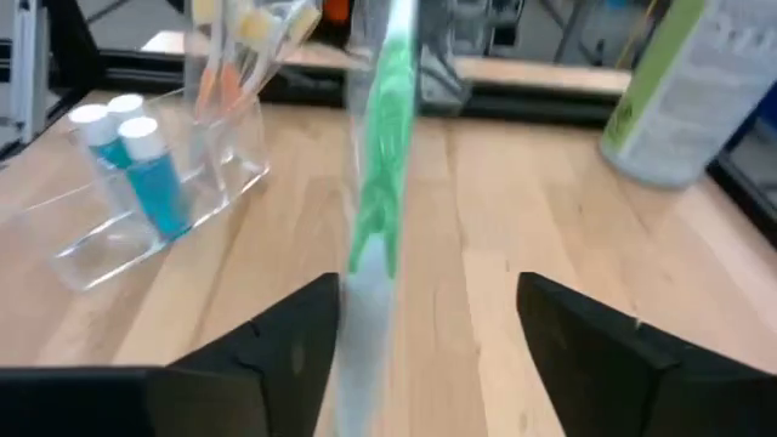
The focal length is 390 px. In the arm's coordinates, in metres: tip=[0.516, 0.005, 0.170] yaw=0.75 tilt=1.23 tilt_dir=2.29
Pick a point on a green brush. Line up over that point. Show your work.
Green brush: pixel (383, 158)
Going straight down, the gripper lands: below the image
Offset right in the image ≈ -0.015 m
Offset up in the image ≈ 0.010 m
Image right, in the arm's axes = (cos(yaw), sin(yaw)) = (cos(0.75), sin(0.75)) = (0.732, 0.682)
Image up, in the arm's axes = (-sin(yaw), cos(yaw)) = (-0.682, 0.732)
Move = offset right * image right + offset up * image up = -0.015 * (0.732, 0.682) + 0.010 * (-0.682, 0.732) = (-0.018, -0.003) m
Target = tip + move = (0.516, 0.005) + (-0.018, -0.003) = (0.498, 0.002) m
Distance to move = sqrt((-0.018)^2 + (-0.003)^2) = 0.018 m
Lined up already (within 0.02 m)? 0.018 < 0.02, so yes
